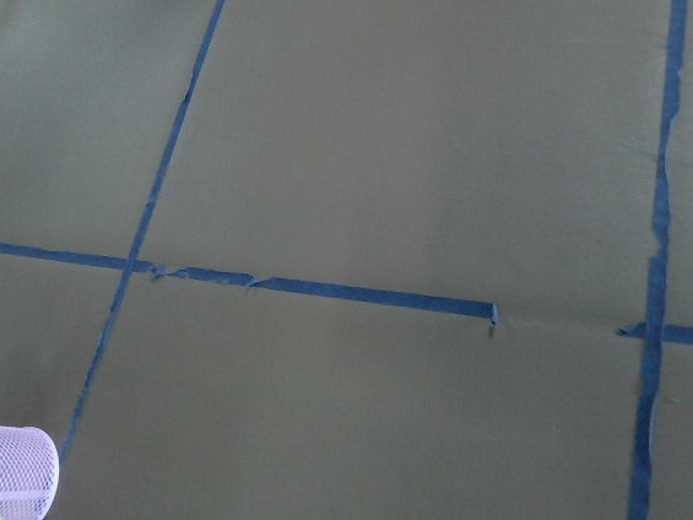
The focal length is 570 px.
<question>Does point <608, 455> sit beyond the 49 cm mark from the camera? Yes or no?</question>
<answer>no</answer>
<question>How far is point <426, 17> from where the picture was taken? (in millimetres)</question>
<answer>about 458 mm</answer>
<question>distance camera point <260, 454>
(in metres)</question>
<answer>about 0.386 m</answer>
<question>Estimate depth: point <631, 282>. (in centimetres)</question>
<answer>about 33.5 cm</answer>
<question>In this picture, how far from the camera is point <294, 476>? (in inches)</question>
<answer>about 14.7 in</answer>
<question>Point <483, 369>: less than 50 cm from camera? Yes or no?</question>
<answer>yes</answer>
